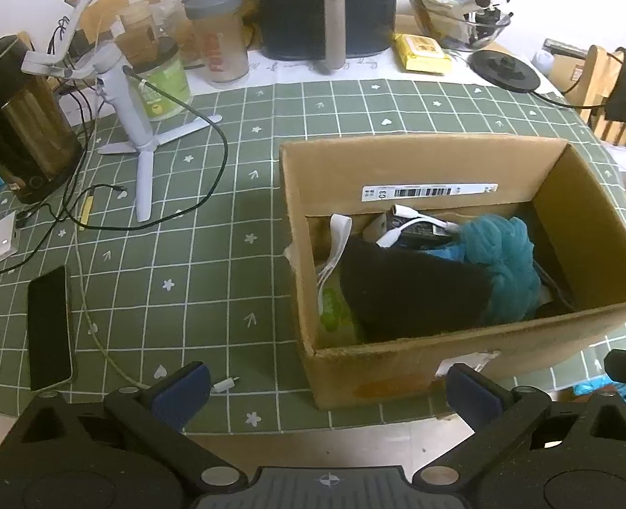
The camera is separated from the phone at x=49, y=328 by 36.3 centimetres.
The spot at x=42, y=257 appears at a camera distance of 42.9 centimetres.
In camera coordinates, the spot at x=257, y=393 has a depth of 33.1 centimetres.
Relative to the camera, the spot at x=401, y=58 sits at a depth of 59.5 centimetres.
Seen from the camera, the spot at x=497, y=304 lies at a depth of 26.2 centimetres.
